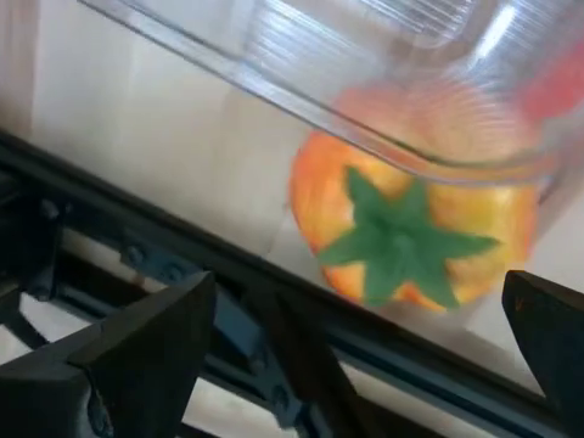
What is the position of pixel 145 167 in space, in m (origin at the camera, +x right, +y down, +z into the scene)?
(-0.070, -0.025, 0.196)

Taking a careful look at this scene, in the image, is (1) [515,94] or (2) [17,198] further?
(2) [17,198]

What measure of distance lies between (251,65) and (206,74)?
2.1cm

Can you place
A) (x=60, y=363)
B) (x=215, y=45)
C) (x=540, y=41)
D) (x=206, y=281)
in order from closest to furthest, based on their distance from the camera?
(x=60, y=363)
(x=206, y=281)
(x=540, y=41)
(x=215, y=45)

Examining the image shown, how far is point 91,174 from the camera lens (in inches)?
8.06

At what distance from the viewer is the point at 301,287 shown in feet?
0.633

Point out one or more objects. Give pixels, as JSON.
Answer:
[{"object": "orange-red tomato", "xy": [419, 225]}, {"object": "clear bin", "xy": [419, 84]}]

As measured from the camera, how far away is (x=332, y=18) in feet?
0.484

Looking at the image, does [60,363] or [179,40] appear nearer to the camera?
[60,363]

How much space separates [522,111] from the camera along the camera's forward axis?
0.144 metres

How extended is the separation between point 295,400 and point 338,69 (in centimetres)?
12.8

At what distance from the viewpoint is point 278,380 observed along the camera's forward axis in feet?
0.504

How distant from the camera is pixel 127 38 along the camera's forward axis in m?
0.171

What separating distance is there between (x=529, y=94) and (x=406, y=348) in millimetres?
124

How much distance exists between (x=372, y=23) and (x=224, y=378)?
182 mm

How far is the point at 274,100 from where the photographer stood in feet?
0.546

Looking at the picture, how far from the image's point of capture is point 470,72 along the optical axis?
0.469ft

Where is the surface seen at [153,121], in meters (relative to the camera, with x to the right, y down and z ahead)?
(-0.062, -0.044, 0.185)
